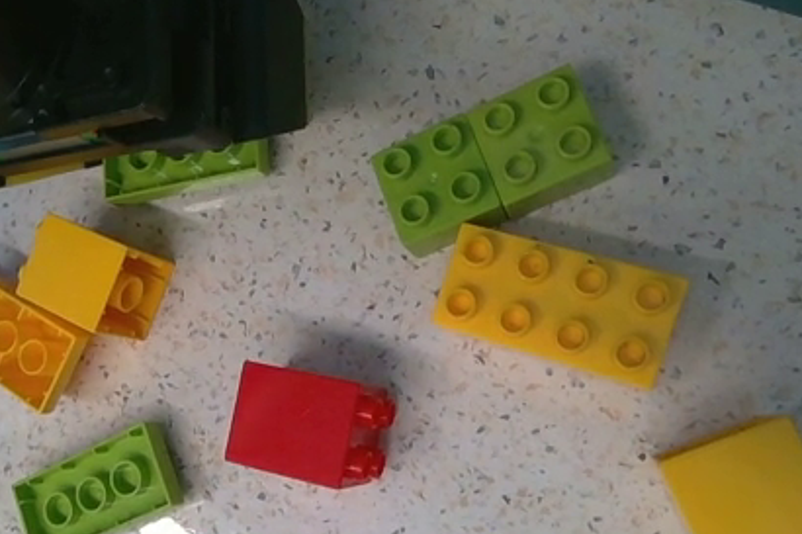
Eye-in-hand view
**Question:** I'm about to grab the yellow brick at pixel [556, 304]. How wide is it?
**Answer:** 1.2 in

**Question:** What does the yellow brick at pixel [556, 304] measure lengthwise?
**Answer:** 2.4 in

